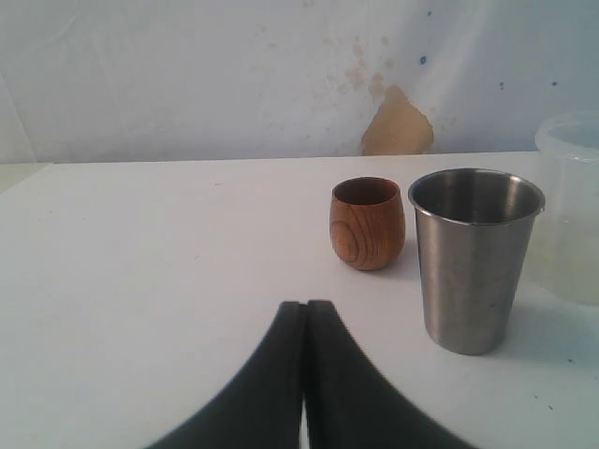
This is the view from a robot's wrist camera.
Can I get the width of the small cup at [367, 222]? A rough figure will do.
Approximately 0.07 metres.
